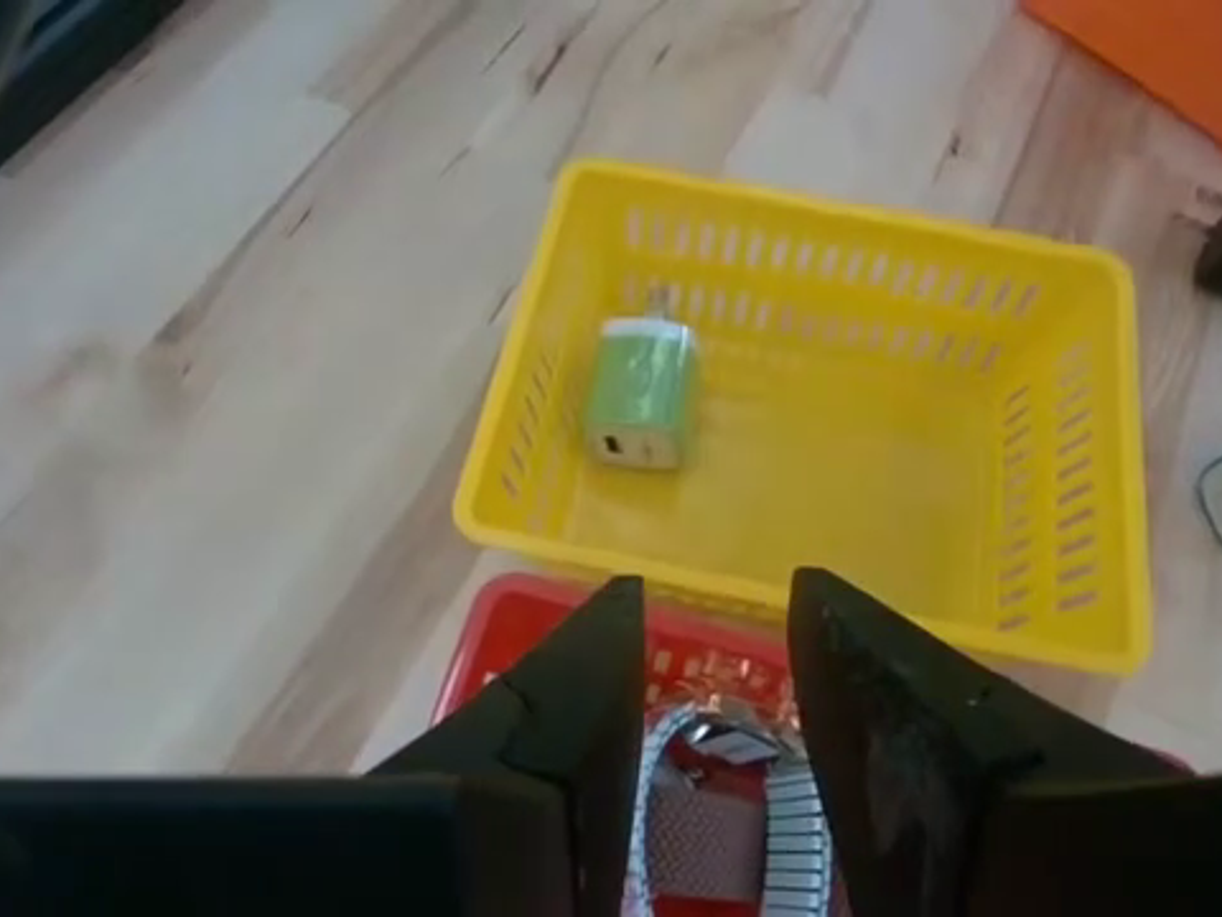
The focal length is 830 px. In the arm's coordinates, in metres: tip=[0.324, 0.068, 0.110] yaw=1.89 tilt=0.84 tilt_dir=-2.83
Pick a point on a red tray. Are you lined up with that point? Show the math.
Red tray: at (510, 620)
Where the gripper would land, going straight down: (690, 730)
Gap right in the image: about -0.039 m
Gap up in the image: about 0.019 m
Image right, in the arm's axes = (cos(yaw), sin(yaw)) = (cos(1.89), sin(1.89)) = (-0.314, 0.949)
Image up, in the arm's axes = (-sin(yaw), cos(yaw)) = (-0.949, -0.314)
Move = gap right * image right + gap up * image up = -0.039 * (-0.314, 0.949) + 0.019 * (-0.949, -0.314) = (-0.006, -0.043) m
New position = tip + move = (0.324, 0.068) + (-0.006, -0.043) = (0.318, 0.025) m
Distance to move = sqrt((-0.006)^2 + (-0.043)^2) = 0.043 m
Lined up (within 0.02 m)? 0.043 >= 0.02, so no
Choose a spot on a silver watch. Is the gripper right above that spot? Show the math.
Silver watch: at (706, 780)
Where the gripper would land, going straight down: (690, 730)
Gap right in the image: about 0.005 m
Gap up in the image: about -0.008 m
Image right, in the arm's axes = (cos(yaw), sin(yaw)) = (cos(1.89), sin(1.89)) = (-0.314, 0.949)
Image up, in the arm's axes = (-sin(yaw), cos(yaw)) = (-0.949, -0.314)
Move = gap right * image right + gap up * image up = 0.005 * (-0.314, 0.949) + (-0.008) * (-0.949, -0.314) = (0.006, 0.007) m
New position = tip + move = (0.324, 0.068) + (0.006, 0.007) = (0.330, 0.075) m
Distance to move = sqrt(0.006^2 + 0.007^2) = 0.009 m
Lined up (within 0.02 m)? 0.009 < 0.02, so yes
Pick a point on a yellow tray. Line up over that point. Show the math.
Yellow tray: at (1073, 459)
Where the gripper would land, going straight down: (690, 730)
Gap right in the image: about 0.099 m
Gap up in the image: about 0.066 m
Image right, in the arm's axes = (cos(yaw), sin(yaw)) = (cos(1.89), sin(1.89)) = (-0.314, 0.949)
Image up, in the arm's axes = (-sin(yaw), cos(yaw)) = (-0.949, -0.314)
Move = gap right * image right + gap up * image up = 0.099 * (-0.314, 0.949) + 0.066 * (-0.949, -0.314) = (-0.094, 0.073) m
New position = tip + move = (0.324, 0.068) + (-0.094, 0.073) = (0.230, 0.141) m
Distance to move = sqrt((-0.094)^2 + 0.073^2) = 0.119 m
Already lined up (within 0.02 m)? 0.119 >= 0.02, so no
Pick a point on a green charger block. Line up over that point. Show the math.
Green charger block: at (642, 396)
Where the gripper would land, going straight down: (690, 730)
Gap right in the image: about -0.011 m
Gap up in the image: about 0.087 m
Image right, in the arm's axes = (cos(yaw), sin(yaw)) = (cos(1.89), sin(1.89)) = (-0.314, 0.949)
Image up, in the arm's axes = (-sin(yaw), cos(yaw)) = (-0.949, -0.314)
Move = gap right * image right + gap up * image up = -0.011 * (-0.314, 0.949) + 0.087 * (-0.949, -0.314) = (-0.079, -0.038) m
New position = tip + move = (0.324, 0.068) + (-0.079, -0.038) = (0.245, 0.030) m
Distance to move = sqrt((-0.079)^2 + (-0.038)^2) = 0.088 m
Already lined up (within 0.02 m)? 0.088 >= 0.02, so no
